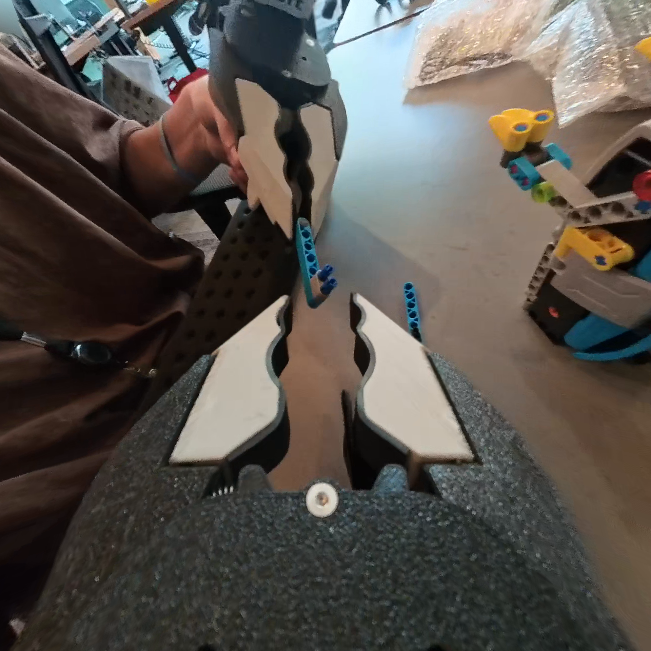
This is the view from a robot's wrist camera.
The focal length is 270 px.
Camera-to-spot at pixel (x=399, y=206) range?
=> Around 9.9 inches.
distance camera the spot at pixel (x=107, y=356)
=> Around 10.1 inches.
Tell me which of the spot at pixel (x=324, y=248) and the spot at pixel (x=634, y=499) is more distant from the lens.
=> The spot at pixel (x=324, y=248).
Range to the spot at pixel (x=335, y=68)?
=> Around 17.4 inches.
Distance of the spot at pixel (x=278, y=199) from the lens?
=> Around 6.3 inches.
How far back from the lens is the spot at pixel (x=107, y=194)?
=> Around 11.2 inches.
